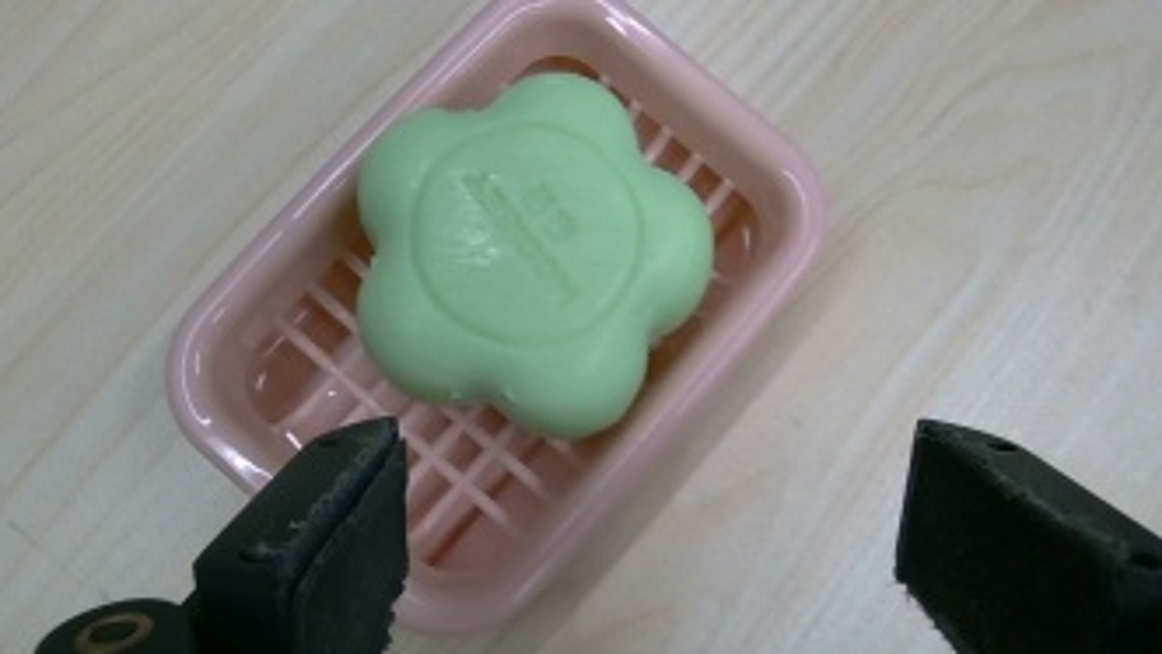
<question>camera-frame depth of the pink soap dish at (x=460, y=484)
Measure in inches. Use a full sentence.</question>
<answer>From the lens, the pink soap dish at (x=460, y=484) is about 6.2 in away.</answer>
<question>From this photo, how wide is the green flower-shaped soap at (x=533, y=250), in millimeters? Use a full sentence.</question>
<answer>The width of the green flower-shaped soap at (x=533, y=250) is 58 mm.</answer>
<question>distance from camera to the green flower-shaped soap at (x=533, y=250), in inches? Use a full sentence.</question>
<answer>The green flower-shaped soap at (x=533, y=250) lies at roughly 5.0 in from the camera.</answer>
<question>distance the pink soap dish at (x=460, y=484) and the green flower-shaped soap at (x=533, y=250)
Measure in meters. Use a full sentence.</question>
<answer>The actual distance between the pink soap dish at (x=460, y=484) and the green flower-shaped soap at (x=533, y=250) is close to 0.055 m.</answer>
